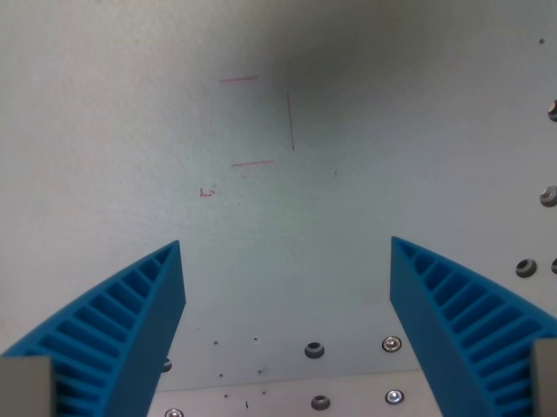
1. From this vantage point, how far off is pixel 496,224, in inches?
Maybe 17 in.
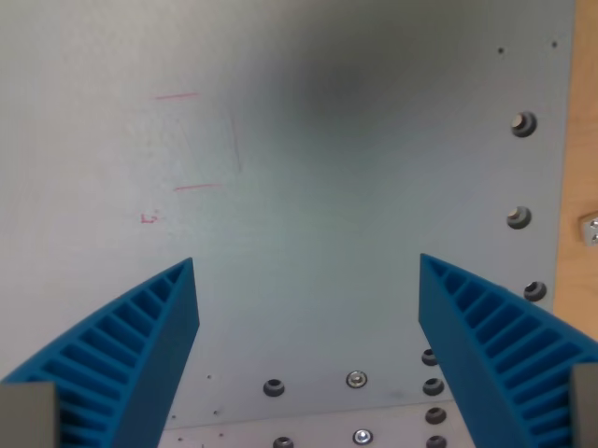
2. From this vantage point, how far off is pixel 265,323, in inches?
Maybe 18 in.
